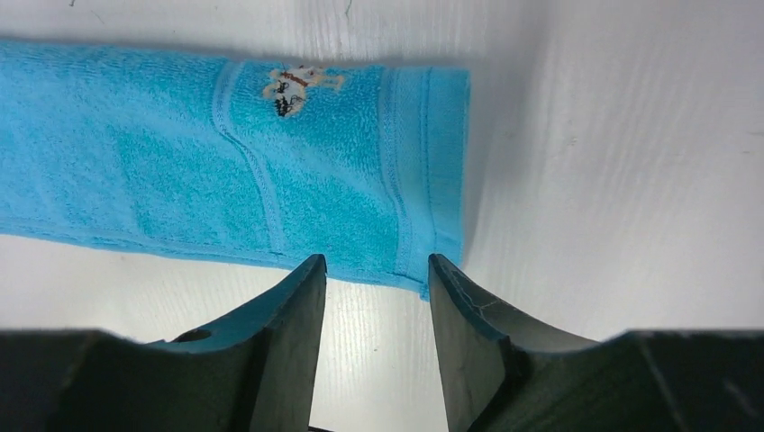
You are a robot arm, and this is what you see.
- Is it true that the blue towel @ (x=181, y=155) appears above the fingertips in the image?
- yes
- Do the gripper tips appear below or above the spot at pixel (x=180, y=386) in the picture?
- above
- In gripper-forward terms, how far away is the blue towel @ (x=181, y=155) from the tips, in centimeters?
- approximately 6.8 centimeters
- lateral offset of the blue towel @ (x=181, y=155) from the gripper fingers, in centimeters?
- left: 10.0 centimeters
